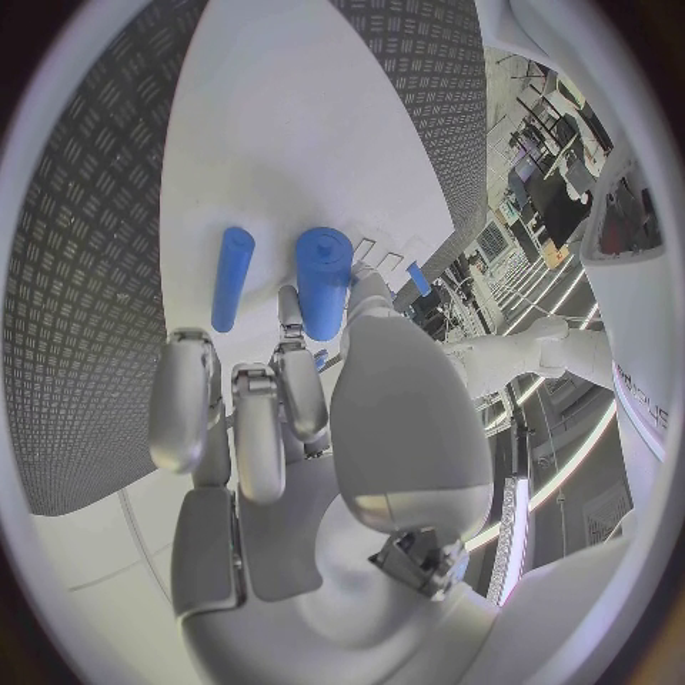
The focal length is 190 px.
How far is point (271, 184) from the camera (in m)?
0.071
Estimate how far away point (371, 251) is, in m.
0.144
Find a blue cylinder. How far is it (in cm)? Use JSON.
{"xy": [236, 246], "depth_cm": 7.0}
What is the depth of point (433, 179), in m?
0.136
